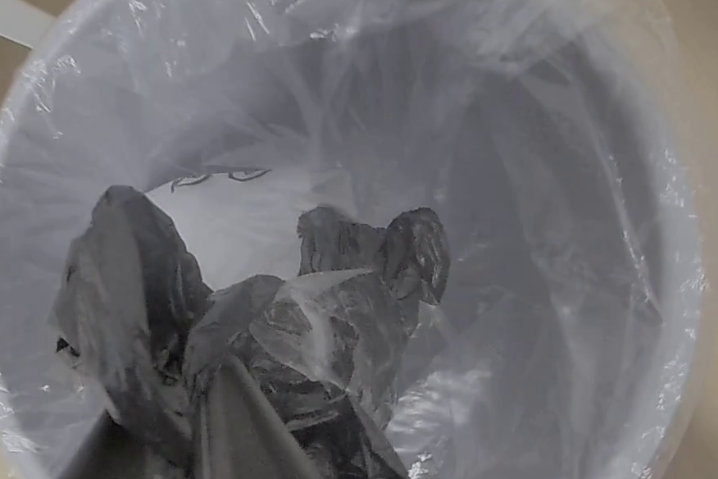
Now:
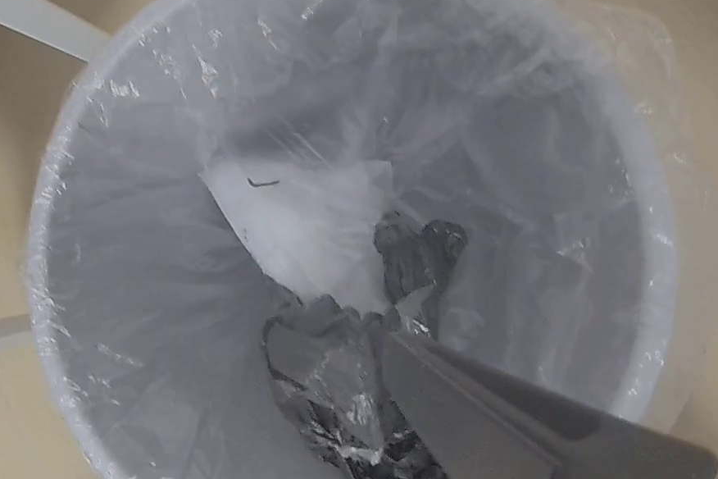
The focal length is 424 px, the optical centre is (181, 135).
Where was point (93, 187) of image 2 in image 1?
[41, 180]
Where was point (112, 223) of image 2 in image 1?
[64, 219]
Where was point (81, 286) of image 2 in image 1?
[29, 287]
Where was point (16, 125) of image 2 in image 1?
out of view
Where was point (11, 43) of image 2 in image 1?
out of view
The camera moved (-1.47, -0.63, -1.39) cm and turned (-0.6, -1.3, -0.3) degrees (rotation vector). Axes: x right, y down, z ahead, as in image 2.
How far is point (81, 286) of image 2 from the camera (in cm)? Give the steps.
In image 1: (29, 287)
Lens distortion: too large to triangulate
Estimated depth: about 17.8 cm
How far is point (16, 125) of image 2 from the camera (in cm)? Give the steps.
In image 1: out of view, so can't triangulate
Estimated depth: about 55.4 cm
